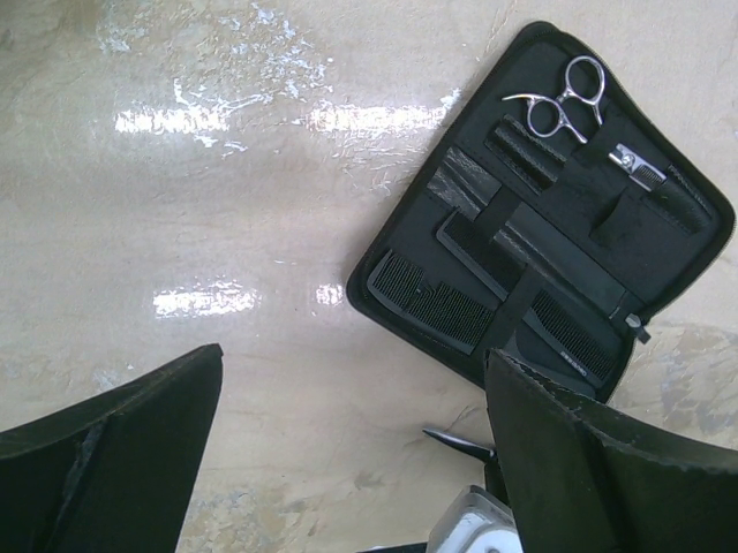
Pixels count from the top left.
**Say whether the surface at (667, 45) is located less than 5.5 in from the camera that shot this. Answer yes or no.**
no

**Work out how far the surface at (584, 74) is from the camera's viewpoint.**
11.0 in

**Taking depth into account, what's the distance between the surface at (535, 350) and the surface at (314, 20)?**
10.2 in

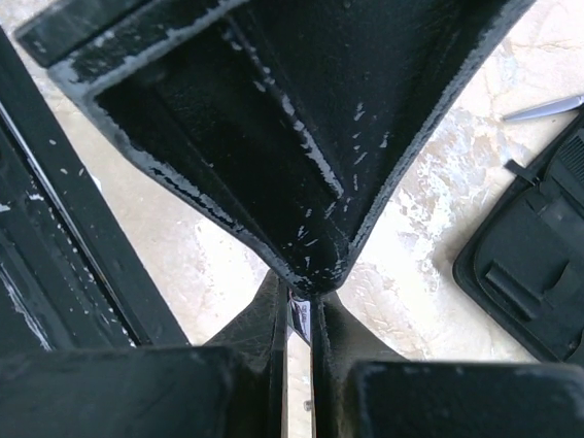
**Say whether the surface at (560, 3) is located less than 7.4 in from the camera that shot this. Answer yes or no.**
no

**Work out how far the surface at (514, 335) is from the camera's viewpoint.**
12.3 in

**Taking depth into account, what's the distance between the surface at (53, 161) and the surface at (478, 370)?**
14.7 in

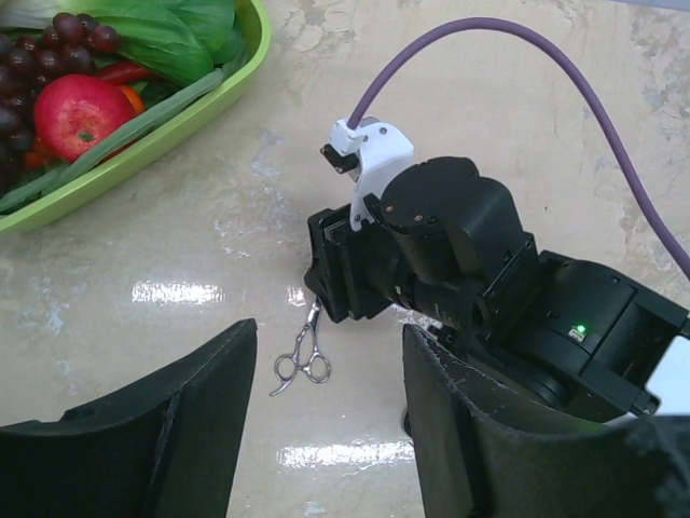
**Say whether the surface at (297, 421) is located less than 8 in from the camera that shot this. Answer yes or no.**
no

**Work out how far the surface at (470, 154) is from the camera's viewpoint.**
20.0 in

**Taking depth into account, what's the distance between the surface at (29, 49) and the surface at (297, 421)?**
16.0 in

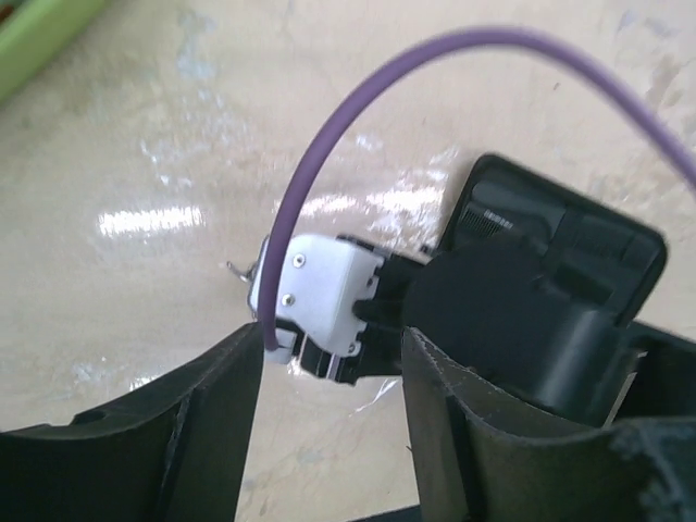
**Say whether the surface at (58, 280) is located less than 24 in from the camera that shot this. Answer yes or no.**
yes

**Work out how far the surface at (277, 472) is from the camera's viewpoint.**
14.8 in

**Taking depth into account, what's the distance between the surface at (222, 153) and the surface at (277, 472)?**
11.2 in

